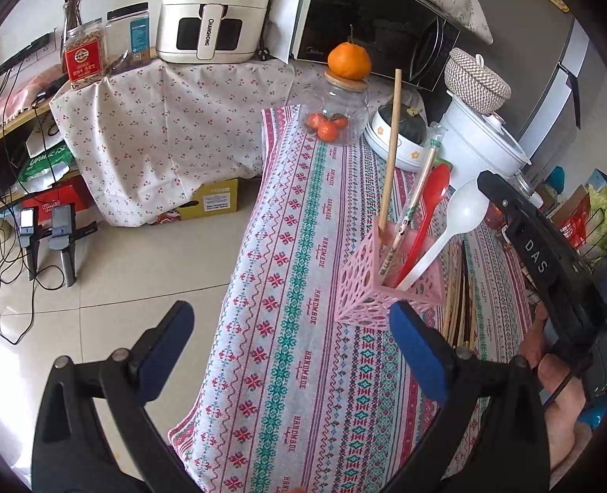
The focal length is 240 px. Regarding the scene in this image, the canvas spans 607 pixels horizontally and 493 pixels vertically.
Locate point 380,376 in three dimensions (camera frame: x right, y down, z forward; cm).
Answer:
(8.6, 14.4, 22.8)

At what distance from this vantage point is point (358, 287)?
0.686 feet

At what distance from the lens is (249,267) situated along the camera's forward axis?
0.868ft

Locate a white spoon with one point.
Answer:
[457,221]

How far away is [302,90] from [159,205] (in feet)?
1.398

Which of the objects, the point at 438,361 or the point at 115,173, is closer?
the point at 438,361

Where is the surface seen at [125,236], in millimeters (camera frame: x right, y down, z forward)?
(-501, -24, 542)

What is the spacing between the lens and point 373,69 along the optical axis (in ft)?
1.460

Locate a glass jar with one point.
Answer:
[336, 116]

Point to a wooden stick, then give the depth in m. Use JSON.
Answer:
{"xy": [391, 146], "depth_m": 0.163}

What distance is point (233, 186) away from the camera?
583 mm

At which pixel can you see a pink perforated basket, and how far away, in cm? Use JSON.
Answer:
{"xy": [363, 299], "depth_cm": 19.6}

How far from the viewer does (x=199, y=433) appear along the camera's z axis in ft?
0.513

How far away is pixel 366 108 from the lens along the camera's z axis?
421mm

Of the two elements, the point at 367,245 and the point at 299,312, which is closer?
the point at 367,245

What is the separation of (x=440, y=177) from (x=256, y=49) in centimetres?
49.1

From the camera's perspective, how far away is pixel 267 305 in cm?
24.5

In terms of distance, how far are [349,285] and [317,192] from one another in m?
0.160

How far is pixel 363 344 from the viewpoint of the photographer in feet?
0.808

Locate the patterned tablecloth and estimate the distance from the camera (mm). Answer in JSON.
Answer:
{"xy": [293, 342], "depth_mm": 231}

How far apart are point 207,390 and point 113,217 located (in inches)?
22.26

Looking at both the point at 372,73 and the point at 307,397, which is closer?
the point at 307,397

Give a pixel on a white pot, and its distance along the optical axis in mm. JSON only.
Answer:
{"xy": [481, 146], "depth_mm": 346}
